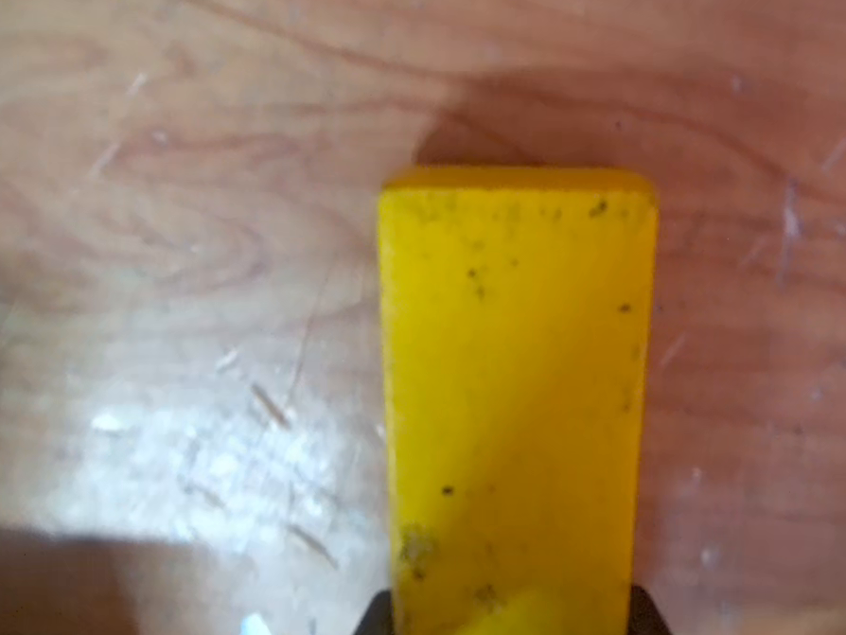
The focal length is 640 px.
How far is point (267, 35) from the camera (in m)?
0.079
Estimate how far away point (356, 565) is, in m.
0.099
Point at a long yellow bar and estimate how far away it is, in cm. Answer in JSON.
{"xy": [516, 254], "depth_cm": 6.7}
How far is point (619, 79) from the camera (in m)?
0.080
